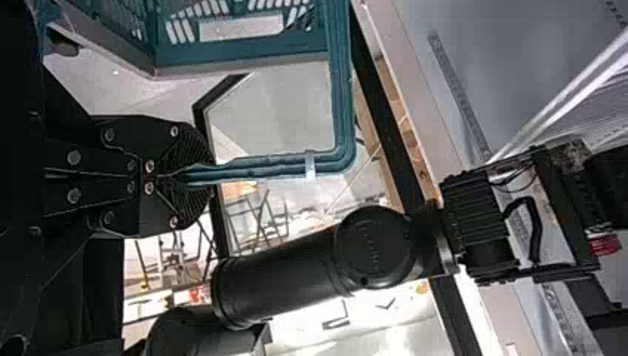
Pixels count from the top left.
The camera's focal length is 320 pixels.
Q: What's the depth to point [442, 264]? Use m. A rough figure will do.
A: 0.31
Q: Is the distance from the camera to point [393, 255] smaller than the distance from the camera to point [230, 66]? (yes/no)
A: yes
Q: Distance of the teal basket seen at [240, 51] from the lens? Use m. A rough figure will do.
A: 0.40
